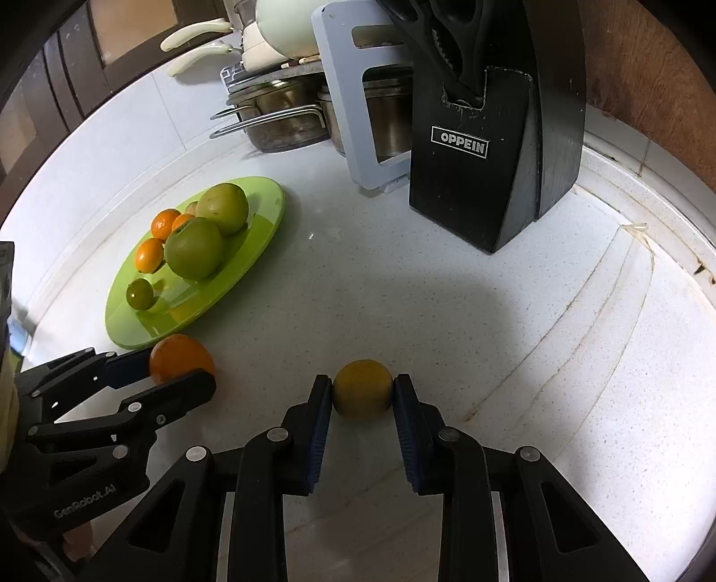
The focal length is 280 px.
the small yellow fruit at pixel (363, 388) camera range:
10.8 cm
the point at (247, 423) depth value:
13.0 cm
range to the point at (471, 106):
11.1 cm
